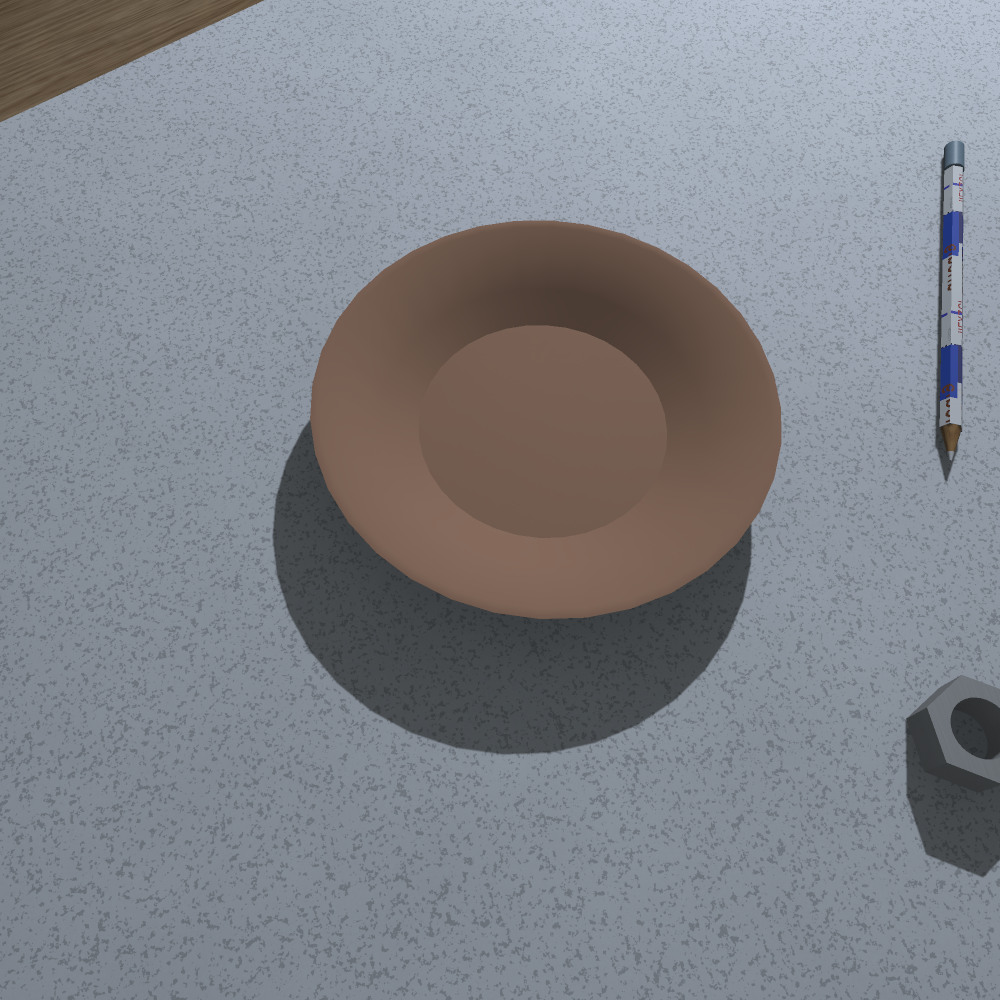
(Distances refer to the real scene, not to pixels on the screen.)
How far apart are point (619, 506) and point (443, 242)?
109mm

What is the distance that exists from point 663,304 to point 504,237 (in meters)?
0.059

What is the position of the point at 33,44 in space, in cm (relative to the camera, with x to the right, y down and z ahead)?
(-90.4, -88.3, 174.0)

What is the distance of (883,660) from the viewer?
0.264m

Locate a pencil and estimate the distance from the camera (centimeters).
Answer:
(952, 298), 31.7 centimeters

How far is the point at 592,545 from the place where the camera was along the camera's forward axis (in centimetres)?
27.0

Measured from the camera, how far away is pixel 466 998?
222 mm

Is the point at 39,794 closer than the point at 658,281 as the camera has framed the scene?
Yes

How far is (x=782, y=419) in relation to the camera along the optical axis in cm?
30.1

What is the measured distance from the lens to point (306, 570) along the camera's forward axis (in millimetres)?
272

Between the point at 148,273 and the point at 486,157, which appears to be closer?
the point at 148,273

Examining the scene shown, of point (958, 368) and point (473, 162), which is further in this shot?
point (473, 162)

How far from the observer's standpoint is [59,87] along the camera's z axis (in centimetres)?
168.8

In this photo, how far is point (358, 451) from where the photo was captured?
0.274 metres

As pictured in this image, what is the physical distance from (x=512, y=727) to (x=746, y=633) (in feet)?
0.246

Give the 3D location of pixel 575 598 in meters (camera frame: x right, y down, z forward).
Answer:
(0.021, 0.027, 0.250)

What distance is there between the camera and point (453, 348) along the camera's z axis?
0.305 meters

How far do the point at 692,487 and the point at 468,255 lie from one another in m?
0.110
